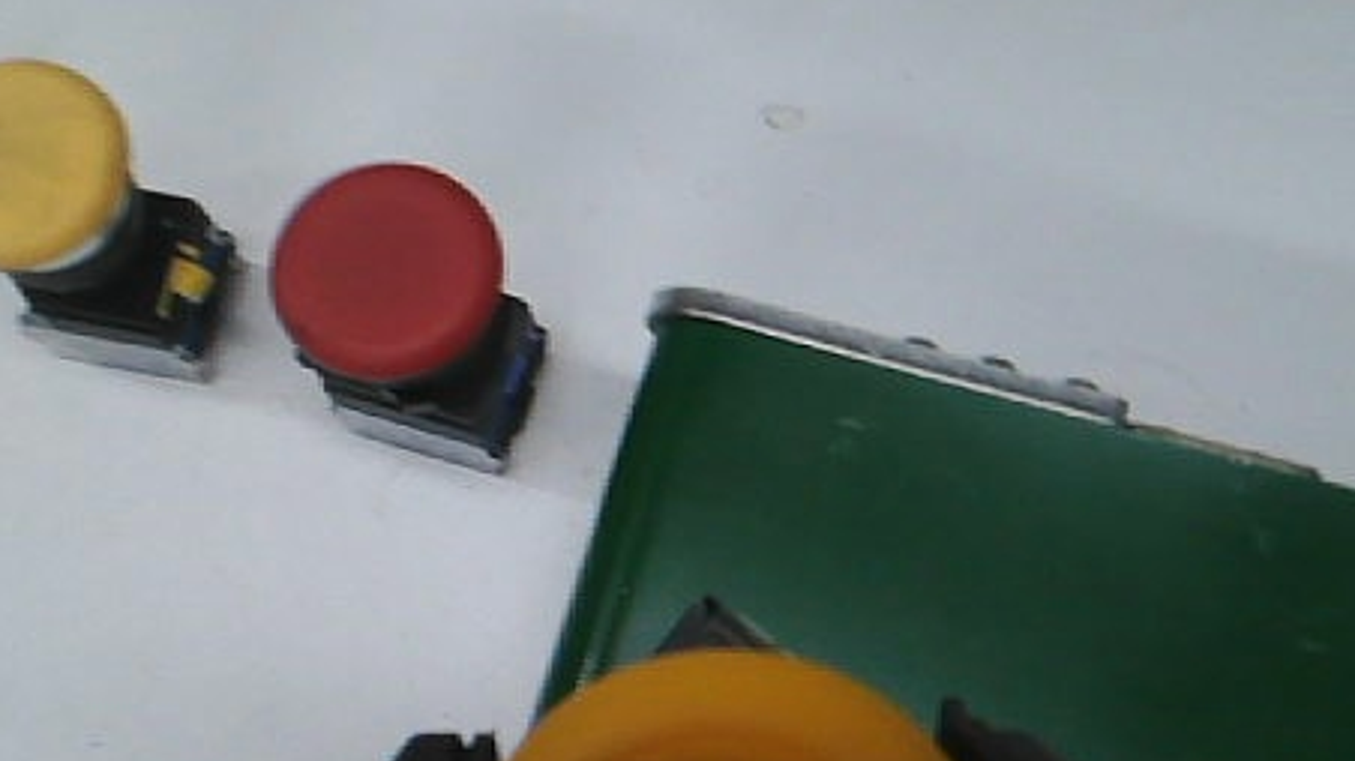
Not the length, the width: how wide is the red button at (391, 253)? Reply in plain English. The physical width of the red button at (391, 253) comes out to 1.4 inches.
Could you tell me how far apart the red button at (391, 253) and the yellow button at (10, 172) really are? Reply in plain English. In the real scene, the red button at (391, 253) and the yellow button at (10, 172) are separated by 2.5 inches, point to point.
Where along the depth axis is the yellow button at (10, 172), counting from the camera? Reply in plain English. The yellow button at (10, 172) is at a depth of 9.6 inches.
